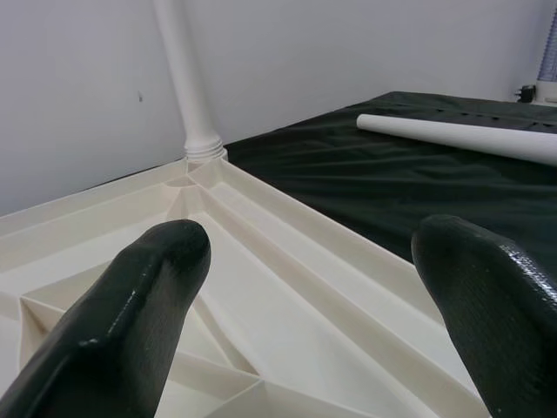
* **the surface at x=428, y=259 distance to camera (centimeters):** 9.3
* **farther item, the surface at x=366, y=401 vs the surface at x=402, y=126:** surface at x=402, y=126
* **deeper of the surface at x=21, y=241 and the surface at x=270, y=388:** surface at x=21, y=241
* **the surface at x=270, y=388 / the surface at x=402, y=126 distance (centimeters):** 40.5
